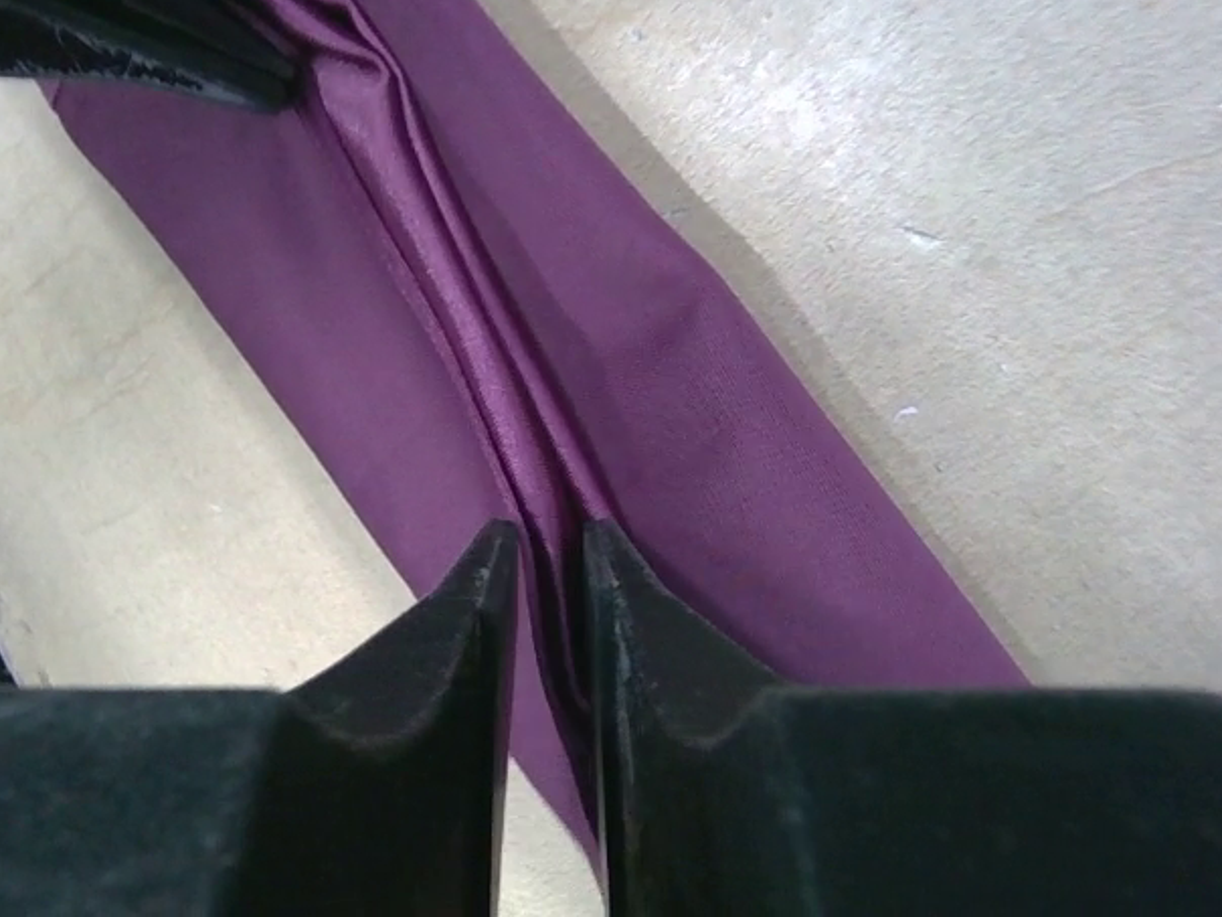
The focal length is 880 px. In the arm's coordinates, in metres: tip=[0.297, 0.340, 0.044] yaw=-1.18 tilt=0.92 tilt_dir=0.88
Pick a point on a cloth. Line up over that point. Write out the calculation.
Cloth: at (520, 369)
Spot straight below the gripper: (629, 507)
Error right in the picture ≈ -0.017 m
Error up in the picture ≈ 0.027 m
Picture right, in the arm's axes = (cos(yaw), sin(yaw)) = (cos(-1.18), sin(-1.18)) = (0.381, -0.925)
Picture up, in the arm's axes = (-sin(yaw), cos(yaw)) = (0.925, 0.381)
Move = error right × picture right + error up × picture up = -0.017 × (0.381, -0.925) + 0.027 × (0.925, 0.381) = (0.018, 0.026) m
Target = tip + move = (0.297, 0.340) + (0.018, 0.026) = (0.315, 0.366) m
Length of the move = √(0.018² + 0.026²) = 0.032 m
Lined up before the move (within 0.02 m)? 0.032 ≥ 0.02, so no
